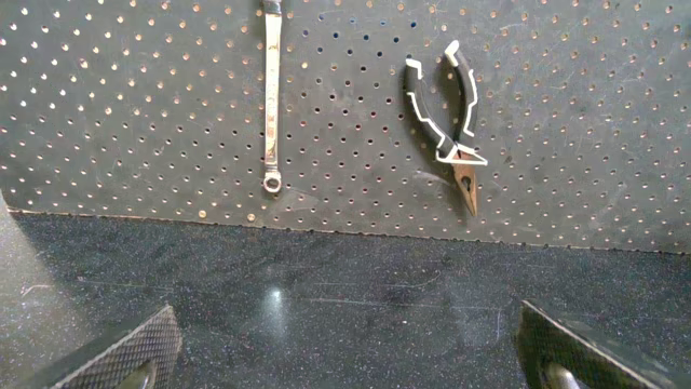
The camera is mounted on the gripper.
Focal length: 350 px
The camera sees the pliers seen at column 455, row 155 at a depth of 0.32 metres.
To be in line with the pliers seen at column 455, row 155, the fingertips should slide 0.09 metres right.
Aligning the TCP with the slim silver wrench seen at column 272, row 185 requires a shift to the left.
